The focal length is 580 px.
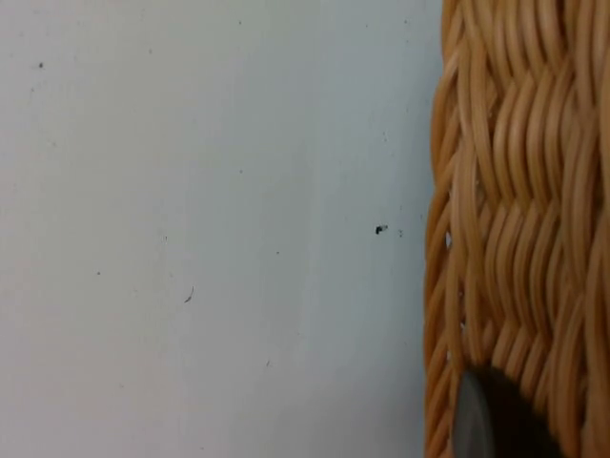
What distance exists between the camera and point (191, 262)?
8.42 inches

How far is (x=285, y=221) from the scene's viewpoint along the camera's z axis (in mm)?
237

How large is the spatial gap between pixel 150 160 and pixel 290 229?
0.065 metres

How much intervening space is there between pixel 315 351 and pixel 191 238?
79 mm

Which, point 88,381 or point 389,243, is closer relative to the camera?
point 88,381

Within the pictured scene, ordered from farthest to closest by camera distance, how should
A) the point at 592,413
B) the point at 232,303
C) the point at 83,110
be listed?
1. the point at 232,303
2. the point at 83,110
3. the point at 592,413

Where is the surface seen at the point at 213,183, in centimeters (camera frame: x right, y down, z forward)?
(-3.5, -2.1, 21.5)

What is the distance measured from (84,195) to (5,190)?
2.3cm

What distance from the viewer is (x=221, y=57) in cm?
21.1

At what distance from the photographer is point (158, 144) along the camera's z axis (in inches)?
7.92

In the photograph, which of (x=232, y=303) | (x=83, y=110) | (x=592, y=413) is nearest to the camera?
(x=592, y=413)

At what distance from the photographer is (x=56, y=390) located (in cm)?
19.1

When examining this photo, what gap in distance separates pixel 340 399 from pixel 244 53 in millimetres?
155

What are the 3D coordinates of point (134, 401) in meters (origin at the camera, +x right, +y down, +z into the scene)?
(-0.061, 0.057, 0.207)

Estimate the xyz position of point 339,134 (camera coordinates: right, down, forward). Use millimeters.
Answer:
(13, -43, 239)

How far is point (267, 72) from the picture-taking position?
224mm

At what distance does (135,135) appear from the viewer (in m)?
0.196

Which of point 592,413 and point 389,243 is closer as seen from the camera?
point 592,413

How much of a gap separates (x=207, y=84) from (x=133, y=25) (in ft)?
0.101

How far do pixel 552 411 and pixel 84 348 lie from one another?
145 millimetres

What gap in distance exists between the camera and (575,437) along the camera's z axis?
0.107 m

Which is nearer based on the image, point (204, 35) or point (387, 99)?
point (204, 35)

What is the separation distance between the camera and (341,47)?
232 mm
